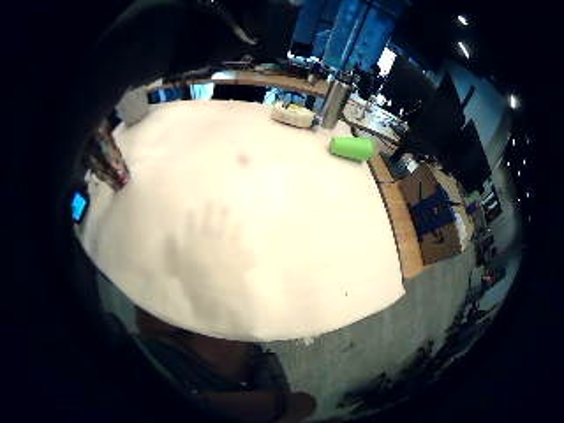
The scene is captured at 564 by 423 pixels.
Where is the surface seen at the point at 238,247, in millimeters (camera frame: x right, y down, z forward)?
(-86, 103, 237)

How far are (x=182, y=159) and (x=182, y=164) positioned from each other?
0.065 ft

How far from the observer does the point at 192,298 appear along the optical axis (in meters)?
0.169

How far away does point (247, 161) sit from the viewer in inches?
13.57

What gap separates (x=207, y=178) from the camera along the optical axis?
293 mm

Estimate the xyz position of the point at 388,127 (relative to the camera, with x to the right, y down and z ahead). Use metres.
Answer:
(0.802, -0.504, 0.821)

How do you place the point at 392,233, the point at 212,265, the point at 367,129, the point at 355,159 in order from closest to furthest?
the point at 212,265 → the point at 392,233 → the point at 355,159 → the point at 367,129

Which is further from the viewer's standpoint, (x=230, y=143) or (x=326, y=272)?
(x=230, y=143)

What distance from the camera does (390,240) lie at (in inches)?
12.24

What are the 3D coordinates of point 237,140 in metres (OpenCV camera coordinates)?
(-0.143, -0.158, 0.379)

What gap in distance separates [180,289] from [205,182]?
0.232 meters

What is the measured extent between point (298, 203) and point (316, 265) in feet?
0.458

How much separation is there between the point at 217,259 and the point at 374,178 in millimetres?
588

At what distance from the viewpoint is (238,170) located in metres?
0.324

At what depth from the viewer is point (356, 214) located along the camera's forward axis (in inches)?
12.99

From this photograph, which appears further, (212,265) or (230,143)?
(230,143)

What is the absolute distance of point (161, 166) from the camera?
276 millimetres

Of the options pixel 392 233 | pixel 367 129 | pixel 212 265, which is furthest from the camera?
pixel 367 129

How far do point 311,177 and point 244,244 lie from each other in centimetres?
23.5

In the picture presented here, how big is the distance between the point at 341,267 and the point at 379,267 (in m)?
0.120

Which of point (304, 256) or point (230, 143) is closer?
point (304, 256)

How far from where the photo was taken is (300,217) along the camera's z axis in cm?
29.5

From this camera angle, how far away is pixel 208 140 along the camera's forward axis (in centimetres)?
35.7
